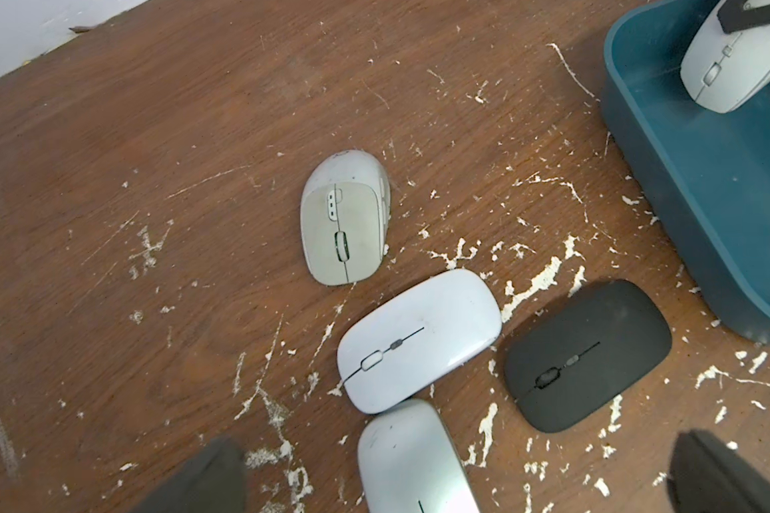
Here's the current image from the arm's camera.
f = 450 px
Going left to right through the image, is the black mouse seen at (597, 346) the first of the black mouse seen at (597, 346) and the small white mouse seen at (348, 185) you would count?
no
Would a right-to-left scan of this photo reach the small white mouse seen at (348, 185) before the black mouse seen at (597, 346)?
no
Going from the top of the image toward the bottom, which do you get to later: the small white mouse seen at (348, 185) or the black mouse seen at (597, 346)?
the black mouse
